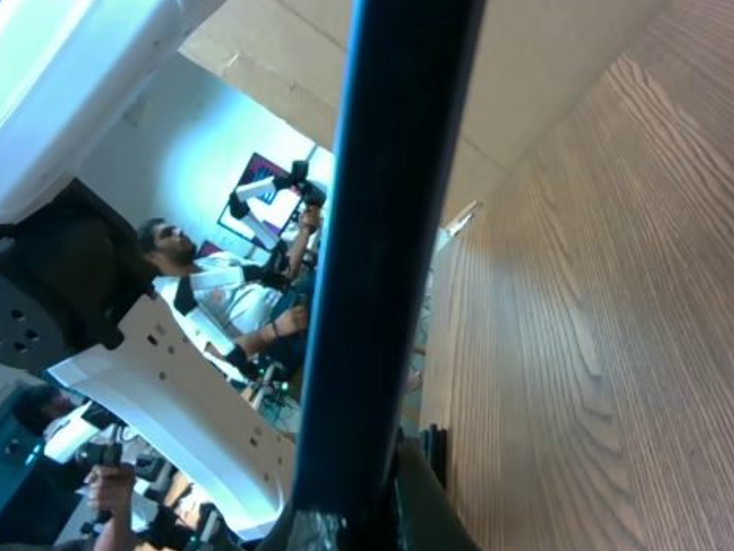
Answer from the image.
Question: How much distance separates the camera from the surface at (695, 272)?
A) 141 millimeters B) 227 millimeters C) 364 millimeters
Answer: C

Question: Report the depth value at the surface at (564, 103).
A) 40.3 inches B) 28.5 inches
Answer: B

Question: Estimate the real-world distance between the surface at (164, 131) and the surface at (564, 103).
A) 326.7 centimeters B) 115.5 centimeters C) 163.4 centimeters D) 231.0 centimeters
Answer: A

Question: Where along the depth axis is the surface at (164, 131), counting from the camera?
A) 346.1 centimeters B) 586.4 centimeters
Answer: A

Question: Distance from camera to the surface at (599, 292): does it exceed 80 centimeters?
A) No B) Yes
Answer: A

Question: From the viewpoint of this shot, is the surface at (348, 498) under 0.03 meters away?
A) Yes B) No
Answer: B

